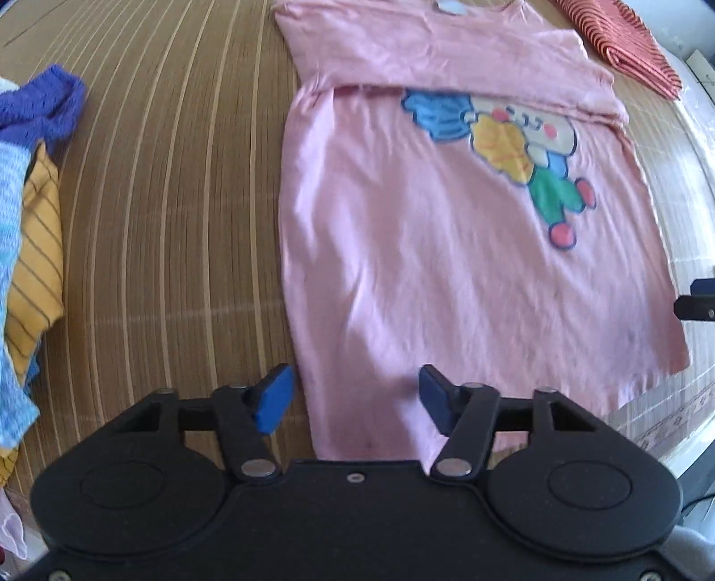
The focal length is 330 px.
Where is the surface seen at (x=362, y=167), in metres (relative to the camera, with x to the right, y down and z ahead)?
(0.002, -0.074, 0.178)

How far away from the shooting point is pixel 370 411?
0.15m

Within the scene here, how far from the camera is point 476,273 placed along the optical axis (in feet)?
0.56

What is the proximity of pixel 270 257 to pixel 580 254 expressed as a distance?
7.53 inches

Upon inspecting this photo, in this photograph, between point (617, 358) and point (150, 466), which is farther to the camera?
point (617, 358)

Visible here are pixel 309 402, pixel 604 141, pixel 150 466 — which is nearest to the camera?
pixel 150 466

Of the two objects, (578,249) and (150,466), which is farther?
(578,249)

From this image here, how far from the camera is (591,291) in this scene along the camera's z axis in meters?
0.18

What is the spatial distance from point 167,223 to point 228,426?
0.466ft

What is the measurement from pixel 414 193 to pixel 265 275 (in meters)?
0.09

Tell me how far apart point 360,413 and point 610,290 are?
0.18 m

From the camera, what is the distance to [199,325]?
16.0 centimetres

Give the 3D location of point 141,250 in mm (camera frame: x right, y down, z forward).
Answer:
(-126, -28, 163)

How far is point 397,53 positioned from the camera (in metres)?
0.19

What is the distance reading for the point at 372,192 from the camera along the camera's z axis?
0.576 feet

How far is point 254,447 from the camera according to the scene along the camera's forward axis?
0.07m

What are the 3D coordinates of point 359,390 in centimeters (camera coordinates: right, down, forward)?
(0.1, 4.3, 15.3)

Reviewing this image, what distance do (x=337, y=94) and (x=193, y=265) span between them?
140 millimetres

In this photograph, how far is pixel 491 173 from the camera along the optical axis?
7.27 inches

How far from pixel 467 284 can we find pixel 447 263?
15mm

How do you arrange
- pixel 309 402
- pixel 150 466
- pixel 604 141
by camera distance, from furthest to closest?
pixel 604 141
pixel 309 402
pixel 150 466

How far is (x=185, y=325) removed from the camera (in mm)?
159
